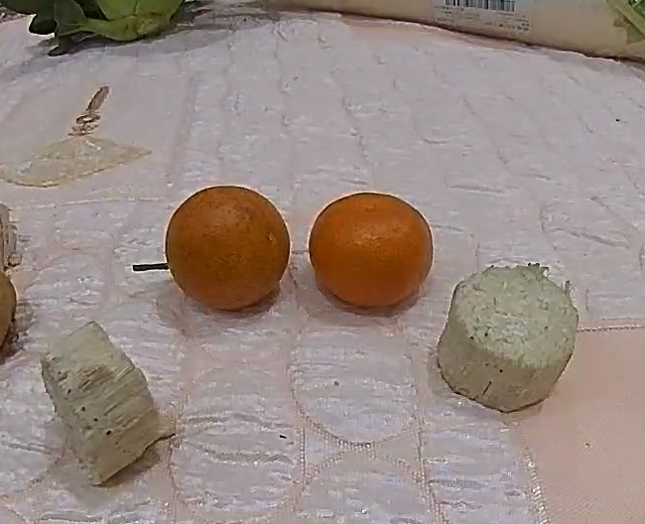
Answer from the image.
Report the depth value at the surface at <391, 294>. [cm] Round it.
The distance from the camera to the surface at <391, 294> is 16 centimetres.
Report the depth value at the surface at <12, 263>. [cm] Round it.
The distance from the camera to the surface at <12, 263> is 19 centimetres.
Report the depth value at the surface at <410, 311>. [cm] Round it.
The distance from the camera to the surface at <410, 311> is 17 centimetres.
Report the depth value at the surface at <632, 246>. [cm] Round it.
The distance from the camera to the surface at <632, 246> is 19 centimetres.
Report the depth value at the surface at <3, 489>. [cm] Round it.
The distance from the camera to the surface at <3, 489> is 12 centimetres.
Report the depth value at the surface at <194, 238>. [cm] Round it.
The distance from the camera to the surface at <194, 238> is 16 centimetres.
